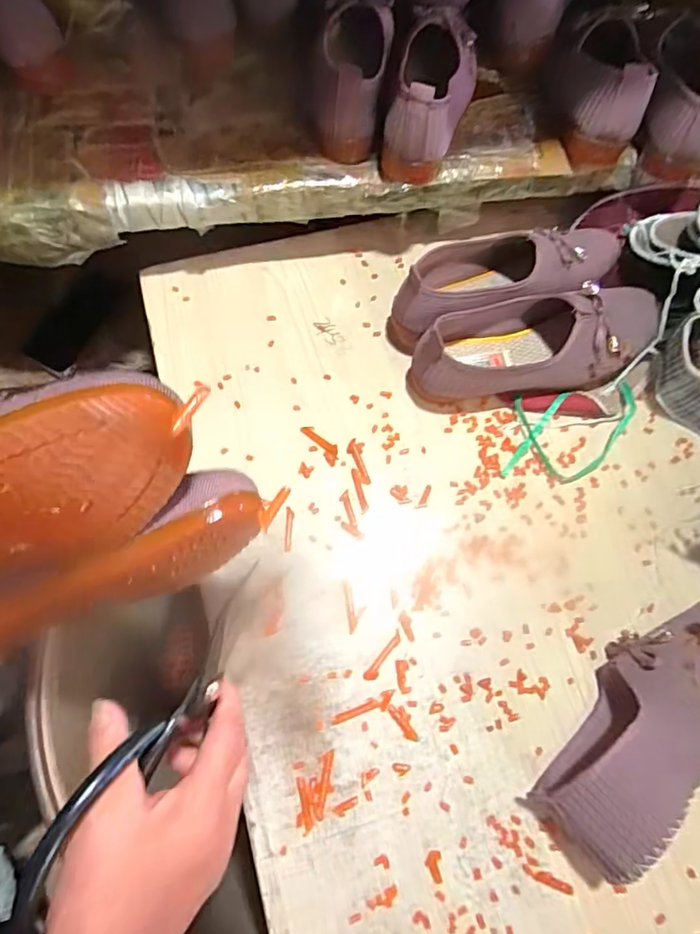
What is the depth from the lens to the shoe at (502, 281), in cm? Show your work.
Edges: (387, 324), (617, 235)
True span across the line of sight ≈ 25.3 cm
Span in the image = √((617 − 387)² + (324 − 235)²) = 247 px
Focal length ≈ 530 px
Distance from the camera = focal length × true span ÷ span in the image = 530 × 25.3 ÷ 247 = 54.3 cm
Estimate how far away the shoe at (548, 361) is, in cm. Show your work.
Edges: (408, 368), (658, 330)
True span across the line of sight ≈ 24.6 cm
Span in the image = √((658 − 408)² + (368 − 330)²) = 253 px
Distance from the camera = focal length × true span ÷ span in the image = 530 × 24.6 ÷ 253 = 51.5 cm
